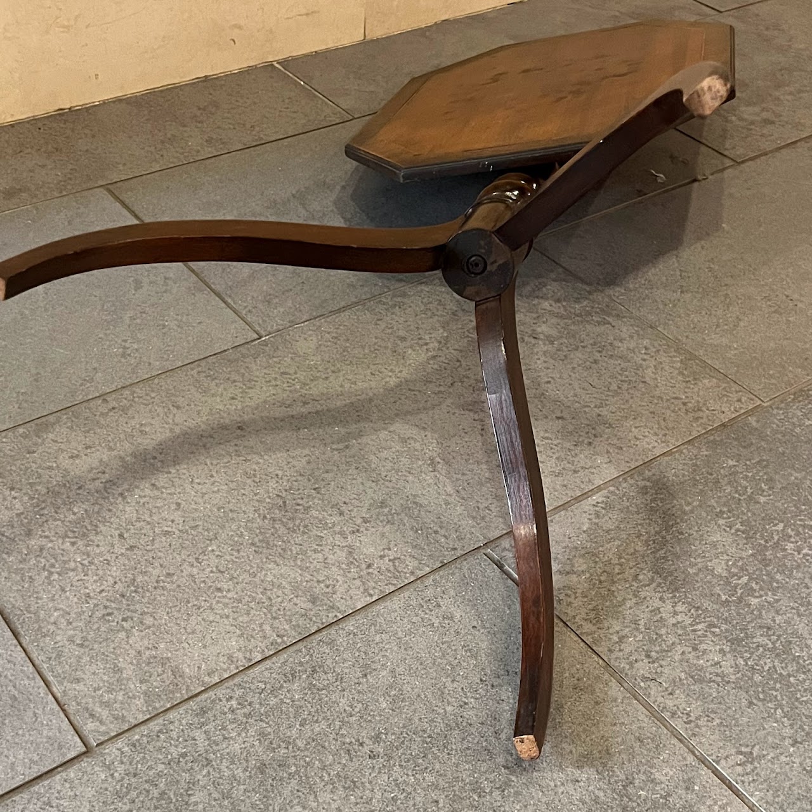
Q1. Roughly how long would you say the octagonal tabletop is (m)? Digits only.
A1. 0.43

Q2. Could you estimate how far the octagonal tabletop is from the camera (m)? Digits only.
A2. 1.75

